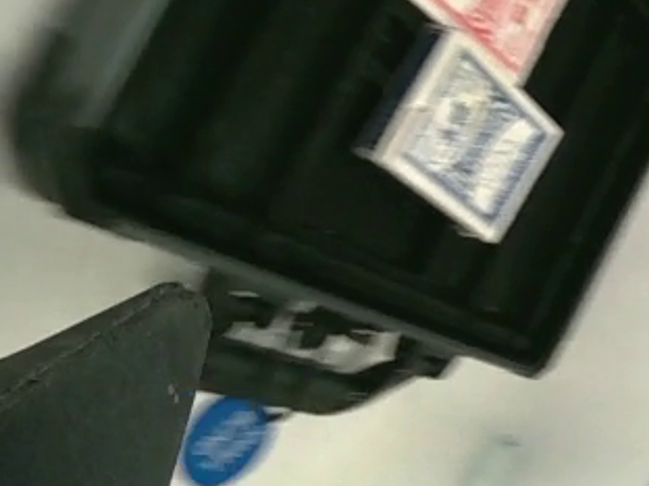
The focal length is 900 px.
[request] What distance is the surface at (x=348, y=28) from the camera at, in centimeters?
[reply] 35.7 cm
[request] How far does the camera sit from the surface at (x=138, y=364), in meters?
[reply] 0.130 m
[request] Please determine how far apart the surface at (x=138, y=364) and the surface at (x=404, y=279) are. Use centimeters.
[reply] 29.9 cm
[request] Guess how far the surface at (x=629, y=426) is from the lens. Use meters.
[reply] 0.716 m
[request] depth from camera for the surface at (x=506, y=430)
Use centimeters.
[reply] 58.9 cm
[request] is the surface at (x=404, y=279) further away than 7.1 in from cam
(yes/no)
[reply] yes
